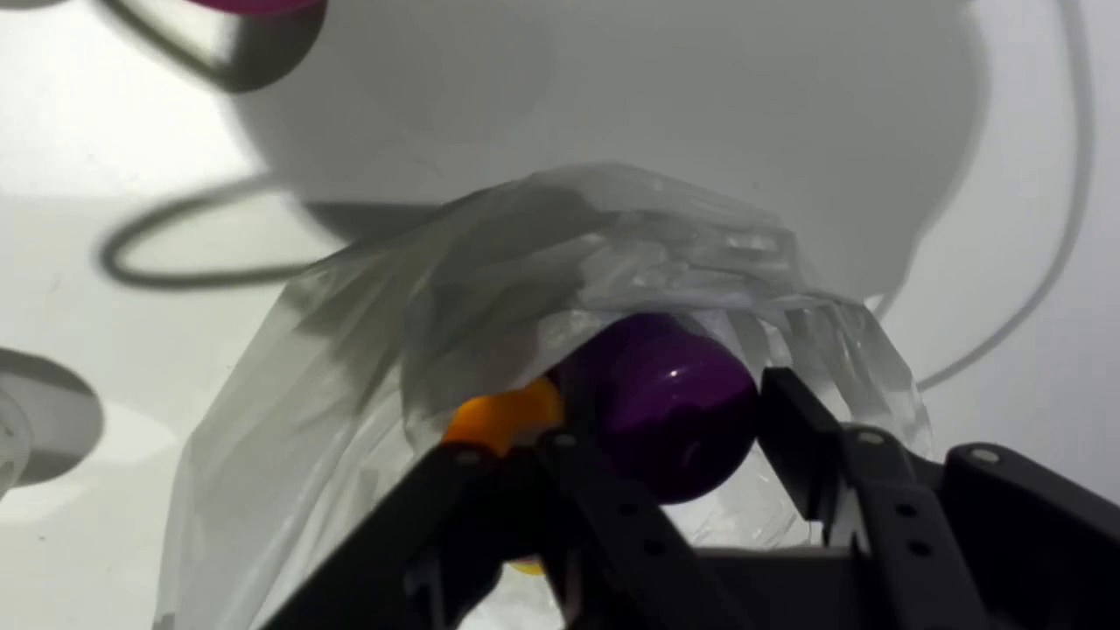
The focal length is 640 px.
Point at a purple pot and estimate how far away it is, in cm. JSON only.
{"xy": [677, 395], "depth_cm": 15.7}
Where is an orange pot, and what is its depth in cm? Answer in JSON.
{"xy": [507, 416], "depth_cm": 14.1}
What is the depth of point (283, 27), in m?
0.161
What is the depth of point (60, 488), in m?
0.198
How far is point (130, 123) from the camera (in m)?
0.162
